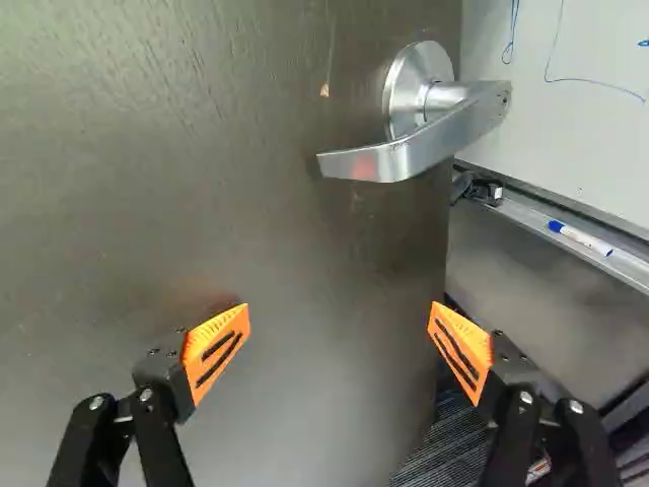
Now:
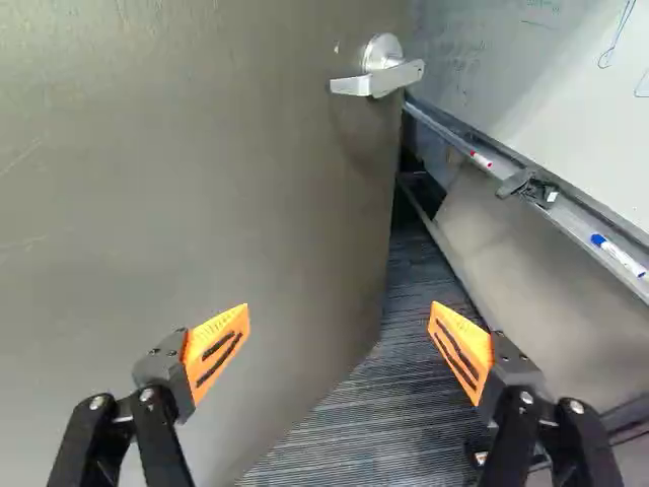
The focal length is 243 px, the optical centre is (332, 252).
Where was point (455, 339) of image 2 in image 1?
on the gripper
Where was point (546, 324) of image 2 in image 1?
[533, 315]
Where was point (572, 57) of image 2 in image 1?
[477, 60]
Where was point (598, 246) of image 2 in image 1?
[558, 232]
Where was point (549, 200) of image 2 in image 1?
[496, 197]
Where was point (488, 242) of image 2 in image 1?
[455, 245]
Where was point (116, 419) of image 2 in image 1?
on the gripper
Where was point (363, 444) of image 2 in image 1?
out of view
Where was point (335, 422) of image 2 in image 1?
out of view
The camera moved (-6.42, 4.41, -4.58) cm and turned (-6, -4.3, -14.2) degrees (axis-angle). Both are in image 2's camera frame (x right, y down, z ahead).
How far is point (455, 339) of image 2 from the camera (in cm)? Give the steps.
In image 1: it moves with the camera, so can't triangulate
Depth by eye ~ 14.4 cm
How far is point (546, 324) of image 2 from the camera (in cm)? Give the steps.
In image 1: (533, 315)
Lens distortion: small
Without the rotation = (533, 315) rotated by (6, 4.3, 14.2) degrees = (538, 343)
Shift in y = 343 - 324 = 19 px
Pixels from centre = 343 - 252 = 91 px
Depth = (focal length * move down - pixels from centre * move ahead) / shift = (243 * 4.41 - 91 * (-4.58)) / 19 = (1071.63 - (-416.78)) / 19 = 1488.41 / 19 = 78.3 cm
